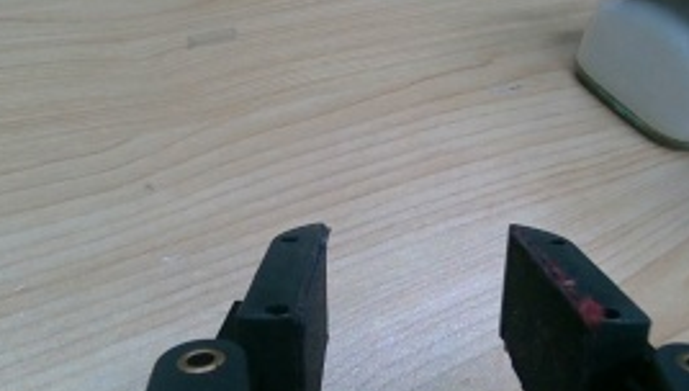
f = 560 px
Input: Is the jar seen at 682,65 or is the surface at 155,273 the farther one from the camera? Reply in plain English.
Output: the jar seen at 682,65
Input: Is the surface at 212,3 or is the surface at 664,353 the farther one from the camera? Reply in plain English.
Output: the surface at 212,3
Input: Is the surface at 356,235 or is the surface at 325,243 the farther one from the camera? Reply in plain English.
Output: the surface at 356,235
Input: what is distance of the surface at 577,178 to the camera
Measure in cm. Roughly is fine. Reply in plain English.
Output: The surface at 577,178 sits about 20 centimeters away.
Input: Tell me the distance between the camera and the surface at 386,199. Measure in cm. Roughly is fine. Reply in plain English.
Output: It's about 18 centimeters away.
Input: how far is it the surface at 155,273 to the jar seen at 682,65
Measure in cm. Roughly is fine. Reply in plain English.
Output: Straight line: 20 centimeters.
